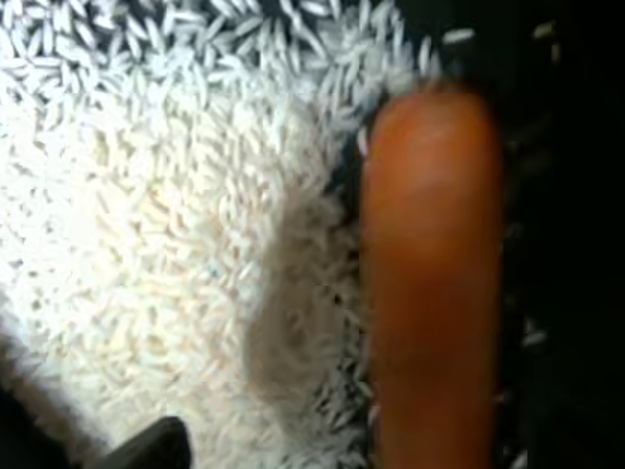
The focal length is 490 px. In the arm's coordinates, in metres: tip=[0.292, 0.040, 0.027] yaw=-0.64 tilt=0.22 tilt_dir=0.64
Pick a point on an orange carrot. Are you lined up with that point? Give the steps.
Orange carrot: at (427, 311)
Spot straight below the gripper: (351, 371)
Offset right in the image ≈ 0.013 m
Offset up in the image ≈ 0.024 m
Image right, in the arm's axes = (cos(yaw), sin(yaw)) = (cos(-0.64), sin(-0.64)) = (0.802, -0.597)
Image up, in the arm's axes = (-sin(yaw), cos(yaw)) = (0.597, 0.802)
Move = offset right × image right + offset up × image up = 0.013 × (0.802, -0.597) + 0.024 × (0.597, 0.802) = (0.025, 0.011) m
New position = tip + move = (0.292, 0.040) + (0.025, 0.011) = (0.317, 0.051) m
Length of the move = √(0.025² + 0.011²) = 0.027 m
Lined up (within 0.02 m)? 0.027 ≥ 0.02, so no
